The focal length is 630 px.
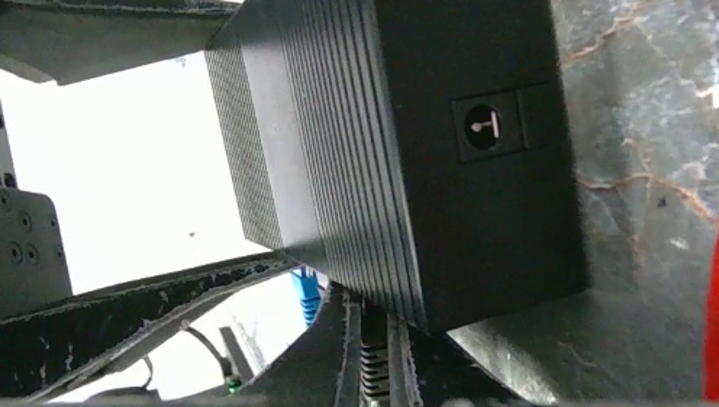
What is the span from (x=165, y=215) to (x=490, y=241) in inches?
27.71

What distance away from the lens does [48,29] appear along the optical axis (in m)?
0.168

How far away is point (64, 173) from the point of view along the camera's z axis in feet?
2.269

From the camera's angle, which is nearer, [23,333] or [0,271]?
[23,333]

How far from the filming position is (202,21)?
181 millimetres

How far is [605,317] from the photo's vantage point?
0.311 feet

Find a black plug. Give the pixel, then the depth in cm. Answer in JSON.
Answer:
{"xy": [376, 364], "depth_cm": 9.0}

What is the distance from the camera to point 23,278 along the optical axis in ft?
0.589

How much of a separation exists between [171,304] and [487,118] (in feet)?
0.337

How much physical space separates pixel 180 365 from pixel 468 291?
60.0cm

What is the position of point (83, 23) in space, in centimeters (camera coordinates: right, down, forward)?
(-7.3, -4.7, 16.8)

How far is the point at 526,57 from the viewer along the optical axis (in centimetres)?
9.0

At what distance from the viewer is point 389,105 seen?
0.280ft

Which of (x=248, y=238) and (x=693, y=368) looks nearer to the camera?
(x=693, y=368)

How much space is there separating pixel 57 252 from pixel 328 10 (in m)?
0.143

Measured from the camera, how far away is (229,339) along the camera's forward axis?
1.893 ft

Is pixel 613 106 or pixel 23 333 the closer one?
pixel 613 106

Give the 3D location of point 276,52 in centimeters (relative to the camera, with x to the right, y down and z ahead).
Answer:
(-1.7, -3.2, 13.3)
